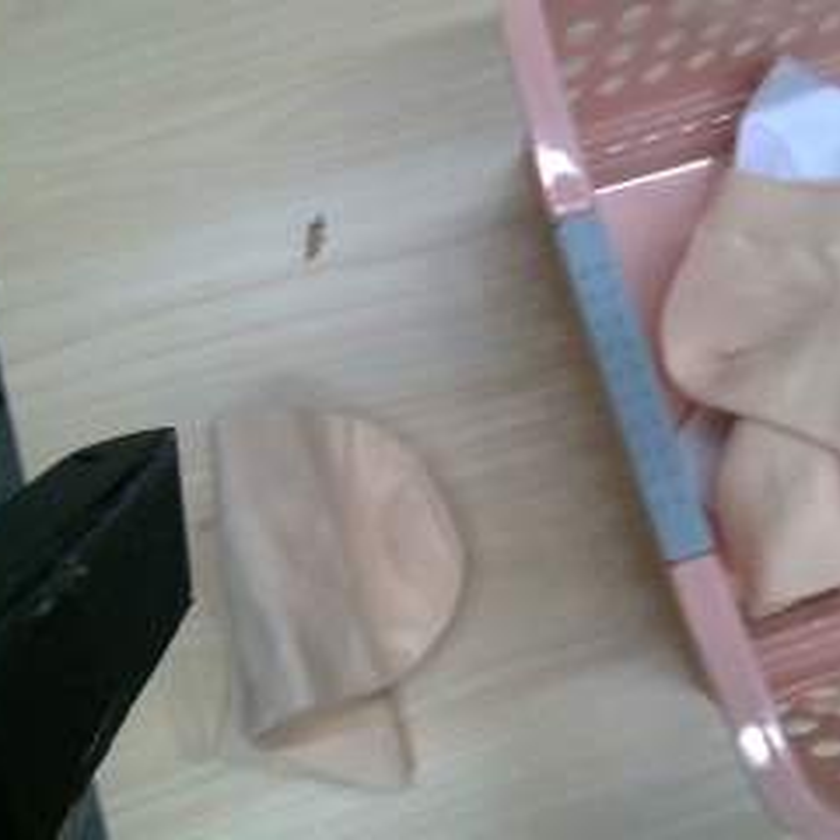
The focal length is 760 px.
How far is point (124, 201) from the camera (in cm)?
25.6
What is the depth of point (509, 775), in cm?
23.7
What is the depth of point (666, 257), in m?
0.252
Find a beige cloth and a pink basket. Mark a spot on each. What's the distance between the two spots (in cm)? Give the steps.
Beige cloth: at (341, 551), depth ≈ 23.6 cm
Pink basket: at (642, 71), depth ≈ 23.5 cm
Difference in the image plane ≈ 17.6 cm
Depth difference = 23.6 - 23.5 = 0.1 cm
Distance = sqrt(difference in the image plane^2 + depth difference^2) = sqrt(17.6^2 + 0.1^2) = 17.6 cm
